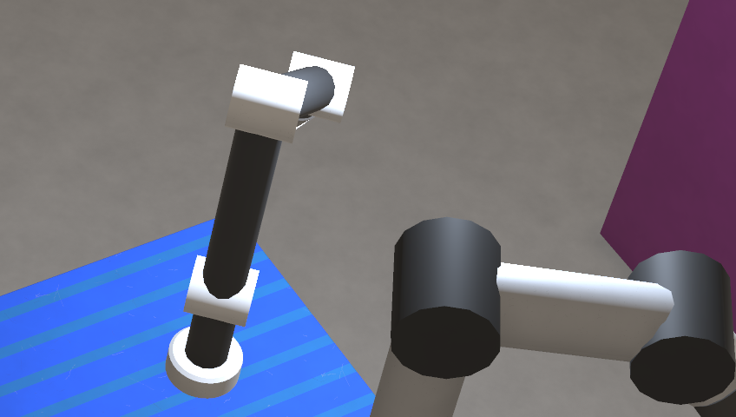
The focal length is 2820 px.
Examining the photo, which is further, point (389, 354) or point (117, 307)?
point (117, 307)

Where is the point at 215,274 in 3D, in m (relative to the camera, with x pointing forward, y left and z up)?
(3.017, 0.163, -0.070)

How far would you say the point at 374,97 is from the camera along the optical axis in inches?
180.50

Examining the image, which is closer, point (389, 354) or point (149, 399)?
point (389, 354)

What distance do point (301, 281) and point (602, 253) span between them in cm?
50.1

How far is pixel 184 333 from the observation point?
3.165 meters

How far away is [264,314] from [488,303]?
27.70 inches

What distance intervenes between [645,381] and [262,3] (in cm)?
205.3

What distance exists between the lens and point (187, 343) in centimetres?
313.7

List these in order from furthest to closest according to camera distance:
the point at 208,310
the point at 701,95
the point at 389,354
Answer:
the point at 701,95 → the point at 208,310 → the point at 389,354

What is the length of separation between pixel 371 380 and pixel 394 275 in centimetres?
155.0

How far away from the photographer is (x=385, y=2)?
474.5cm

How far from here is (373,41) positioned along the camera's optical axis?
4.675m

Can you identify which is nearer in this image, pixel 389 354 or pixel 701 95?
pixel 389 354

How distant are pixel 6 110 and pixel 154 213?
29.7 centimetres

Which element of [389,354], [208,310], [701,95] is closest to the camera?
[389,354]

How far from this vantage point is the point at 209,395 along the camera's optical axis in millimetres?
3145

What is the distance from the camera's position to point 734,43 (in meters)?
4.049

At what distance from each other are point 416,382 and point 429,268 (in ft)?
0.433

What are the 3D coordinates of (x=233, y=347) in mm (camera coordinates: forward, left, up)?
(3165, 150, -156)

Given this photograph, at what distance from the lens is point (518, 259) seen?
4405 millimetres

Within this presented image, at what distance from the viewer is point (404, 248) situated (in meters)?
2.641

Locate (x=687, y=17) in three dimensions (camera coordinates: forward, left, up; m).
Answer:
(4.120, -0.467, 0.278)
